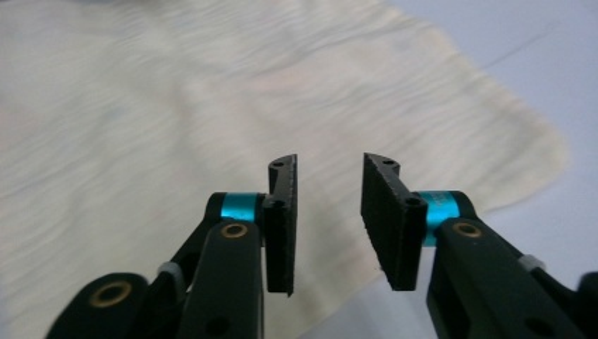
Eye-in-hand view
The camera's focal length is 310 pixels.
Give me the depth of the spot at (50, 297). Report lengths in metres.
Looks like 0.141 metres.
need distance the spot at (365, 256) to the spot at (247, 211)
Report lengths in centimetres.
That's roughly 8.4 centimetres.
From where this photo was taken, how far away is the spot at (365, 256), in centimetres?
It's 14.4 centimetres away.
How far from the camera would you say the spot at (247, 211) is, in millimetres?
That's 80 millimetres.
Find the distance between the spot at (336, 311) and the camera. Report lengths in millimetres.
It's 132 millimetres away.
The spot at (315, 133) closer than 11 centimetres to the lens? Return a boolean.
False
